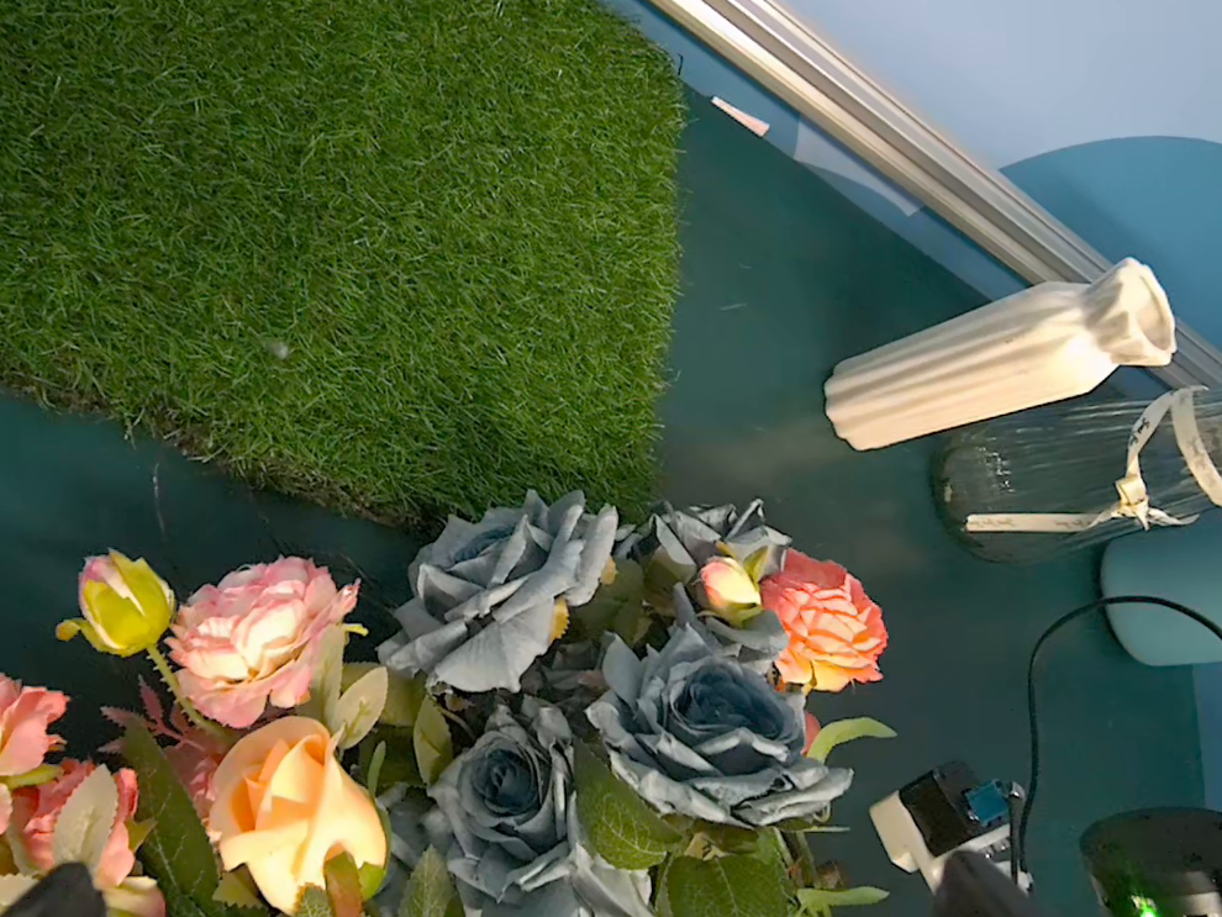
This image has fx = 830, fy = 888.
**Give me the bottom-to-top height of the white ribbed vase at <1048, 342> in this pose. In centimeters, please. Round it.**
approximately 17 centimeters

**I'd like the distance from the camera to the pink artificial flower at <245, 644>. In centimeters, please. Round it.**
approximately 27 centimeters

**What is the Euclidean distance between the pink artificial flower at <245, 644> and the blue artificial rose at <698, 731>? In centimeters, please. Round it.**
approximately 15 centimeters

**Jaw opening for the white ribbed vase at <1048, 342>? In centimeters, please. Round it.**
approximately 6 centimeters

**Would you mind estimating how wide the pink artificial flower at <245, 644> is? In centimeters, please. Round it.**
approximately 5 centimeters

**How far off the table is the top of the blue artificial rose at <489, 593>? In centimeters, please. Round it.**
approximately 10 centimeters

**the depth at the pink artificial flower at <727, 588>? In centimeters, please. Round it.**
approximately 36 centimeters

